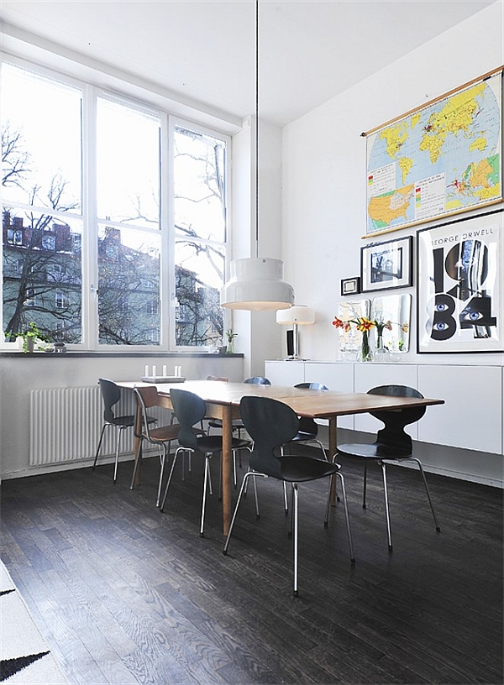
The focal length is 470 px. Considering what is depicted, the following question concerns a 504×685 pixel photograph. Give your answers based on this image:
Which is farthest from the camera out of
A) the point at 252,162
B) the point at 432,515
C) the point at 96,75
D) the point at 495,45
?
the point at 252,162

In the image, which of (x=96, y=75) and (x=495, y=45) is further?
(x=96, y=75)

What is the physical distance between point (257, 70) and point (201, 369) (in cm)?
309

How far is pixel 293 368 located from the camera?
4.99 metres

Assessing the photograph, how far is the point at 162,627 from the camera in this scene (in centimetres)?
179

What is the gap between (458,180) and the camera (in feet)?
13.0

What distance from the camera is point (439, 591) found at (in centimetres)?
207

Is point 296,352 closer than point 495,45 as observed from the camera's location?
No

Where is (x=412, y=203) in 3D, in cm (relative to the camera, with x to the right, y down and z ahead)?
(149, -129, 435)

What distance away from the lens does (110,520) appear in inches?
118

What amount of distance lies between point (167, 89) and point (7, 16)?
5.32 ft

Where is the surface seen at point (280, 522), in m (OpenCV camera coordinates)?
(0.18, 1.12, 2.92)

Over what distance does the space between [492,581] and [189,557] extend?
1460mm

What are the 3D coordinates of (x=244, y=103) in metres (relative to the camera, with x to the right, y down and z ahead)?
(-0.08, -2.78, 5.43)

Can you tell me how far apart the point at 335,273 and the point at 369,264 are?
48 cm

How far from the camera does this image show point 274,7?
390 cm

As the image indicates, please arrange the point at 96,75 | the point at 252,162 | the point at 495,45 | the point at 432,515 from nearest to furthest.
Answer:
the point at 432,515 < the point at 495,45 < the point at 96,75 < the point at 252,162

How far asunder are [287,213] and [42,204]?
2.81m

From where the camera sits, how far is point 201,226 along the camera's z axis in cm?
569

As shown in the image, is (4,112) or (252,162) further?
(252,162)

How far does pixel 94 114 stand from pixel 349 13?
2.64 m

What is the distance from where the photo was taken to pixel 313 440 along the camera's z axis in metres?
3.63

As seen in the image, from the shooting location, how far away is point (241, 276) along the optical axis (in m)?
3.25
